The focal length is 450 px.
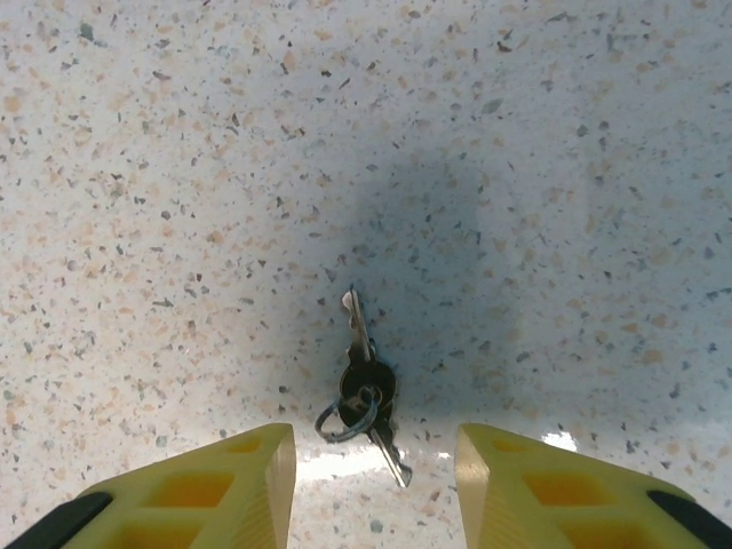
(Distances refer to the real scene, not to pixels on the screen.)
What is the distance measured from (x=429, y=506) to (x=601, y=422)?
0.158 ft

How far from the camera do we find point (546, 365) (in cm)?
10.8

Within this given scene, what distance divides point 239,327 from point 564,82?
96 millimetres

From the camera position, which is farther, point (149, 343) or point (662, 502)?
point (149, 343)

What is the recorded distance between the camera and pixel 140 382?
11.9 centimetres

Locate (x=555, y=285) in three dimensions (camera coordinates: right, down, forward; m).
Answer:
(0.044, 0.001, 0.105)

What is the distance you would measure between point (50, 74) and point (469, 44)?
0.10 meters

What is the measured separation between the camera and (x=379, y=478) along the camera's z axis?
0.381 ft

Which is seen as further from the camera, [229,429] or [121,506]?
[229,429]

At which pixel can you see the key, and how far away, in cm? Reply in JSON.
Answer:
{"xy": [368, 383], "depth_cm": 11.1}

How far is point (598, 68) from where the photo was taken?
9.8cm

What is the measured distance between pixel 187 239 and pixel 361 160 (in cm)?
4.8

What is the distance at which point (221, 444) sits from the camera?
8.0 cm

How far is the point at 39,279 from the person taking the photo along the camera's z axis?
11.8 centimetres

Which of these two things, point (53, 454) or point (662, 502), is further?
point (53, 454)

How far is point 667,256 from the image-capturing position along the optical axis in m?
0.10

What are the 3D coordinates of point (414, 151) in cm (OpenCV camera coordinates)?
(1.1, -3.0, 10.4)

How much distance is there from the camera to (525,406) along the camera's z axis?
0.360ft
